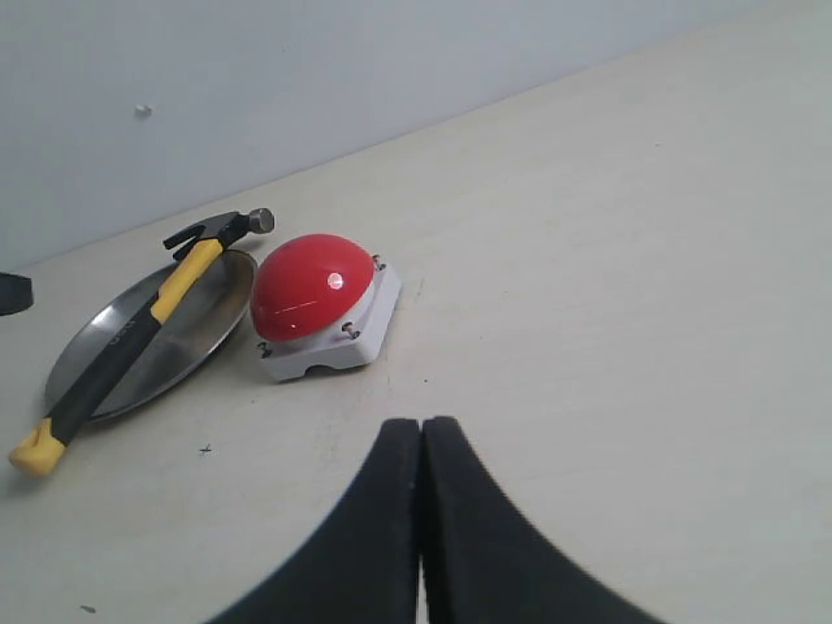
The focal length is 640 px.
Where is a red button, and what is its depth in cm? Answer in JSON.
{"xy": [316, 276], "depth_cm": 41.1}
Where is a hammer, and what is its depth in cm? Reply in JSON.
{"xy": [209, 237], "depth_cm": 57.8}
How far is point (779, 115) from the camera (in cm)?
44.4
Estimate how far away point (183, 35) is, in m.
0.668
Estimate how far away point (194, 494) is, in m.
0.401
